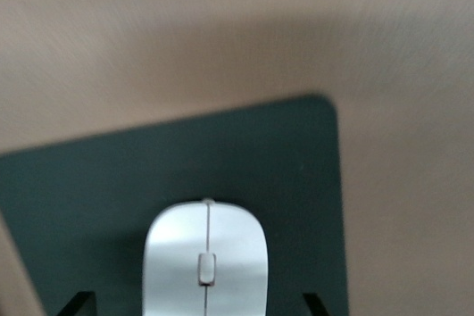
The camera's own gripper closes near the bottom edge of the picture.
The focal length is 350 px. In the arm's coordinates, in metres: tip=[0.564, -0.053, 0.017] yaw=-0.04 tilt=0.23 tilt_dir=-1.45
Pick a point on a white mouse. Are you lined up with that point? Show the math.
White mouse: at (205, 260)
Where the gripper would land: (198, 310)
Error right in the image: about 0.005 m
Error up in the image: about 0.026 m
Image right, in the arm's axes = (cos(yaw), sin(yaw)) = (cos(-0.04), sin(-0.04)) = (0.999, -0.040)
Image up, in the arm's axes = (-sin(yaw), cos(yaw)) = (0.040, 0.999)
Move = error right * image right + error up * image up = 0.005 * (0.999, -0.040) + 0.026 * (0.040, 0.999) = (0.006, 0.026) m
Goal = tip + move = (0.564, -0.053) + (0.006, 0.026) = (0.570, -0.027) m
Length of the move = sqrt(0.006^2 + 0.026^2) = 0.027 m
Lined up (within 0.02 m)? 0.027 >= 0.02, so no
